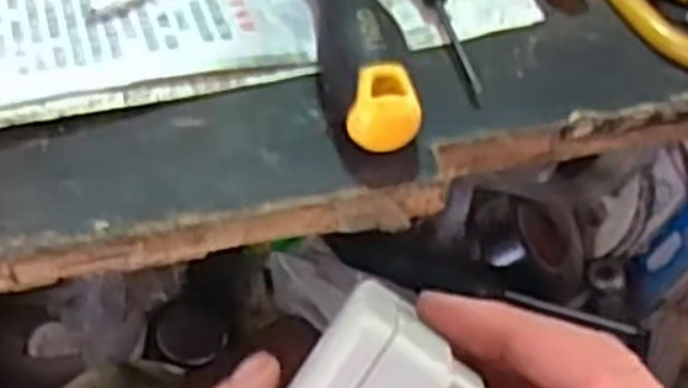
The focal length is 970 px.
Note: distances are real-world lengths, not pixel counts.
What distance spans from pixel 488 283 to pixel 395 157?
0.178 metres

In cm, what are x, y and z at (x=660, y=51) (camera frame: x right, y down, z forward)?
(11.3, -5.2, 36.2)

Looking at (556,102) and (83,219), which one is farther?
(556,102)

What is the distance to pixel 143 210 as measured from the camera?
11.44 inches

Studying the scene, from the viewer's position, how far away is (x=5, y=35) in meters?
0.329

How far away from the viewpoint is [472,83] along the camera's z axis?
33.3 centimetres

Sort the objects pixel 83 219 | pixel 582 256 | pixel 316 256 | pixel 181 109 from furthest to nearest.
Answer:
pixel 582 256 → pixel 316 256 → pixel 181 109 → pixel 83 219

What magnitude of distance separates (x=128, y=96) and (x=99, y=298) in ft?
0.443

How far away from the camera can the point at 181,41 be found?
13.14 inches

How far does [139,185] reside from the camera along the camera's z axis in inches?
11.68

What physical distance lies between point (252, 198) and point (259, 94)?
0.143ft

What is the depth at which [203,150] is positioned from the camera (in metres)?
0.310

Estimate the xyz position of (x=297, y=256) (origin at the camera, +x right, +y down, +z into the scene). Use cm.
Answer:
(-2.2, 2.9, 45.2)

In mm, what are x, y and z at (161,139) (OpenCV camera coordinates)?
(-59, -18, 311)

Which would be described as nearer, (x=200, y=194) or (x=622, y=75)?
(x=200, y=194)

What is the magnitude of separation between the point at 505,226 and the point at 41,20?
10.05 inches

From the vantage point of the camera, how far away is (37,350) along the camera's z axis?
1.333 ft

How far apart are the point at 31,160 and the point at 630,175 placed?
311mm

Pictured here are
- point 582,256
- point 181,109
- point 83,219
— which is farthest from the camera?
point 582,256

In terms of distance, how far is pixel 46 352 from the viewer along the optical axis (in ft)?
1.338

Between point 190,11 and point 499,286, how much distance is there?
21.6cm

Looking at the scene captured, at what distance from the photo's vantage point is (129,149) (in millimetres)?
306

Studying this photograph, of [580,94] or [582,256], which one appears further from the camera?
[582,256]
